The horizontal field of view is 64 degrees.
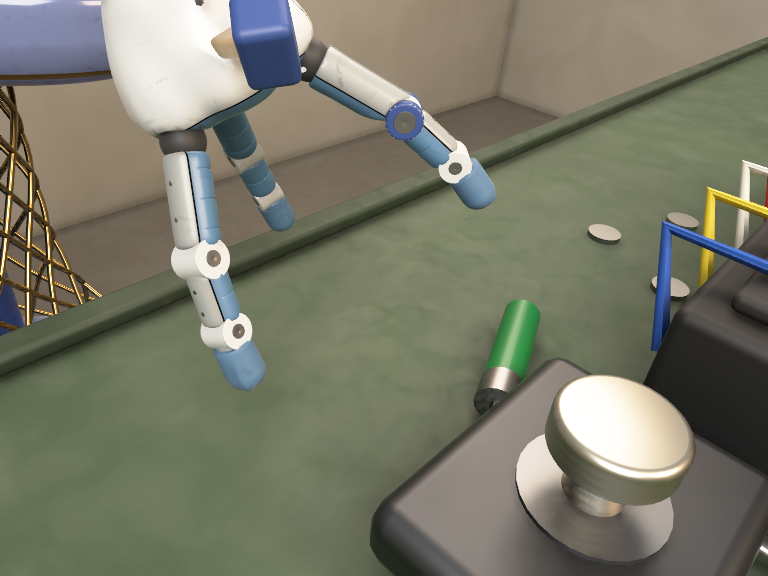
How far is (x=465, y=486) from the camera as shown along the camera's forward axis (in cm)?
26.8

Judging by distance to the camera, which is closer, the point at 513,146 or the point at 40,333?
the point at 40,333

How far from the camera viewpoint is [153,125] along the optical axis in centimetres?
24.3

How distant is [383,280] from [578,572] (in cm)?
28.3

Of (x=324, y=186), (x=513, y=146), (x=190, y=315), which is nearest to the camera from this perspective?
(x=190, y=315)

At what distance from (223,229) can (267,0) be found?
1.91m

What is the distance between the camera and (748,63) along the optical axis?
1.21 meters

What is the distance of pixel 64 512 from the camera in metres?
0.30

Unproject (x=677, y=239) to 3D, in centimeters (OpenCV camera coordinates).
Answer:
(28.1, -4.6, 58.2)

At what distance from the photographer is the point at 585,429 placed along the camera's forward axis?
237mm

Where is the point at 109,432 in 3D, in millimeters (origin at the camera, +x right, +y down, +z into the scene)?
(-153, 81, 340)

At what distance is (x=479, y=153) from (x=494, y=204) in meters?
0.09

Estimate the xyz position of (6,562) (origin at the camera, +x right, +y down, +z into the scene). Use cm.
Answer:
(-17.1, 12.4, 27.6)

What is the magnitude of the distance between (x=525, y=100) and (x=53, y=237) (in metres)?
2.84

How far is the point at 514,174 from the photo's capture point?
2.211ft

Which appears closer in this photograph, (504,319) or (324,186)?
(504,319)

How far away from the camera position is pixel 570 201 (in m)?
0.63

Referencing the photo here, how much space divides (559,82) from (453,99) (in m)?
0.56

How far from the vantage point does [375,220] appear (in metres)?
0.56

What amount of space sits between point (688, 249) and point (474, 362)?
0.28m

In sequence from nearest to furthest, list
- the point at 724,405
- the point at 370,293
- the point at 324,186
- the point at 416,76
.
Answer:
the point at 724,405 < the point at 370,293 < the point at 324,186 < the point at 416,76

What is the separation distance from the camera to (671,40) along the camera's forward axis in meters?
2.73

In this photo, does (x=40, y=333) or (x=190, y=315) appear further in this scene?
(x=190, y=315)
